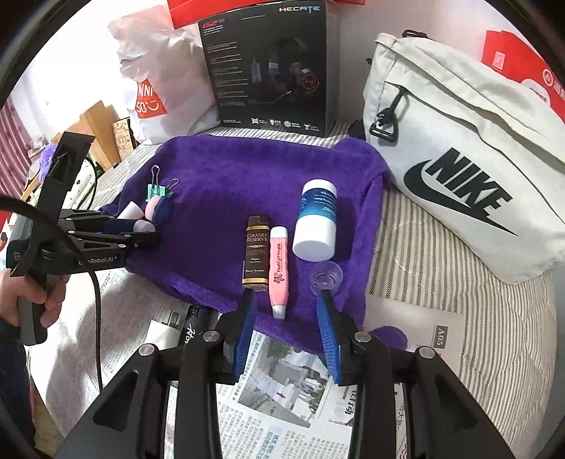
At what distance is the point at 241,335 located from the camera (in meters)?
0.078

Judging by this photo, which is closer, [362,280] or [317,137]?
[362,280]

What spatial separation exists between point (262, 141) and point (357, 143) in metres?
0.122

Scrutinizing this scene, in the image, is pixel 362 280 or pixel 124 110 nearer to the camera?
pixel 362 280

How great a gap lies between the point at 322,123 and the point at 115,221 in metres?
0.324

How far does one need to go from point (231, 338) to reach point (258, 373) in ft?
0.329

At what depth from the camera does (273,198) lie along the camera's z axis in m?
0.246

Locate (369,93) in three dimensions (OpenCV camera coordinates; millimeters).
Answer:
(100, -177, 205)

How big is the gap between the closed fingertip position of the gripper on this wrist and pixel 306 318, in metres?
0.048

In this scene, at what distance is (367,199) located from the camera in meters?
0.205

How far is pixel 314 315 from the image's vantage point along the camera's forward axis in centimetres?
16.9

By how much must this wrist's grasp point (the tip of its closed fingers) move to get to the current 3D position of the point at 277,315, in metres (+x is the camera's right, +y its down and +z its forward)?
(-0.009, 0.022, 0.033)

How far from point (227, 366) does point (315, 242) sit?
121 mm

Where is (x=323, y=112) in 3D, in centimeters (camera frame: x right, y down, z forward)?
(5.6, -19.6, 29.0)

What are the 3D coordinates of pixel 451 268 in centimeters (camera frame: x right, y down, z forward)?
(17.7, 3.0, 18.4)

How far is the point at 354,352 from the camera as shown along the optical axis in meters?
0.073

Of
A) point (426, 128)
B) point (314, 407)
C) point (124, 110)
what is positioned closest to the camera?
point (314, 407)

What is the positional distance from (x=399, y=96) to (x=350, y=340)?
23.1 cm

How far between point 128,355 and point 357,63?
0.504 metres

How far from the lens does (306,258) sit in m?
0.191

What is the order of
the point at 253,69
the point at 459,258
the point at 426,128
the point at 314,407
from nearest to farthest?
the point at 314,407, the point at 426,128, the point at 459,258, the point at 253,69

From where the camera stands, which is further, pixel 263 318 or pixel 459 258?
pixel 459 258

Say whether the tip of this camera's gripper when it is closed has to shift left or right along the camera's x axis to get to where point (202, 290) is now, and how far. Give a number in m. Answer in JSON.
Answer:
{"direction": "left", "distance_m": 0.065}

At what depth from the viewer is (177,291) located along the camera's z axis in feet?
0.547

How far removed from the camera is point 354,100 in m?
0.326

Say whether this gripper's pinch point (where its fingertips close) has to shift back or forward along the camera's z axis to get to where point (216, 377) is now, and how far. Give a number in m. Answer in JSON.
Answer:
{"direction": "back", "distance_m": 0.066}

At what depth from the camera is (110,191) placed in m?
0.312
